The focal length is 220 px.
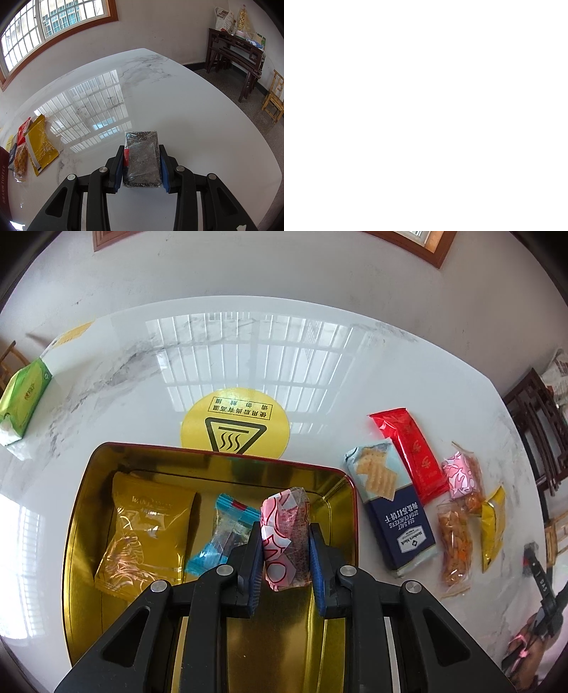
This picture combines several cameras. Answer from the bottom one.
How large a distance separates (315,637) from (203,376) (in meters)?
0.263

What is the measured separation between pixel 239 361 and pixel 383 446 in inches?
7.15

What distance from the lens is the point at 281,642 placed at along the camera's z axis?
122 millimetres

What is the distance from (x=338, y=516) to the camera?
0.141 m

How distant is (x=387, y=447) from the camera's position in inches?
7.12

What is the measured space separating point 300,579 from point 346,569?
1.29 inches

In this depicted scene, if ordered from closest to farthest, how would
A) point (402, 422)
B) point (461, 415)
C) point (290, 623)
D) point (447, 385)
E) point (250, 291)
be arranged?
1. point (290, 623)
2. point (402, 422)
3. point (461, 415)
4. point (447, 385)
5. point (250, 291)

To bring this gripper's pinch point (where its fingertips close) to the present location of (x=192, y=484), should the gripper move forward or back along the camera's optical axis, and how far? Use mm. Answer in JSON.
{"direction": "forward", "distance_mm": 23}

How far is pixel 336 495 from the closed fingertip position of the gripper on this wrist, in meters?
0.042

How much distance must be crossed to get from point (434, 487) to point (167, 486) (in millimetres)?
235

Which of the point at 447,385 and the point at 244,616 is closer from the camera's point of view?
the point at 244,616

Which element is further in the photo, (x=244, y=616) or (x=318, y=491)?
(x=318, y=491)

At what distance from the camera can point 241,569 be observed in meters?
0.076

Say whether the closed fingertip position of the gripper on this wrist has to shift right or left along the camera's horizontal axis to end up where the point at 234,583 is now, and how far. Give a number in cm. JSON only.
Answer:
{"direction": "left", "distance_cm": 1.8}

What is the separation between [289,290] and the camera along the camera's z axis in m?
0.703

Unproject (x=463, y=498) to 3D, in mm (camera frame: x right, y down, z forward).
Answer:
(197, 29, 181)

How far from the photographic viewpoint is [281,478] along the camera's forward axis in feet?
0.475

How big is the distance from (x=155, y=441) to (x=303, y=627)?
0.645ft

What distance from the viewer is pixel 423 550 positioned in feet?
0.483

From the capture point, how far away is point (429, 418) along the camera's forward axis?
0.240m

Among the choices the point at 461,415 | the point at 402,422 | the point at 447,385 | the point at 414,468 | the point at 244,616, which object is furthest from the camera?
the point at 447,385

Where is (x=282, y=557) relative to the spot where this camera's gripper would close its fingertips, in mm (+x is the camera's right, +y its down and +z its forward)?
(-1, 5, -34)

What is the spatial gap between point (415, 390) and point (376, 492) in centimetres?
20.4

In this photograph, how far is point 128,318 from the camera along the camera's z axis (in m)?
0.260

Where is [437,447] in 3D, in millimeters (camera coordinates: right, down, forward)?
(189, -30, 220)

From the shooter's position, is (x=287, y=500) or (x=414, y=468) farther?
(x=414, y=468)

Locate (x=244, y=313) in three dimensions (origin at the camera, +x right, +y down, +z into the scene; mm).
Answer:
(-65, -254, 280)
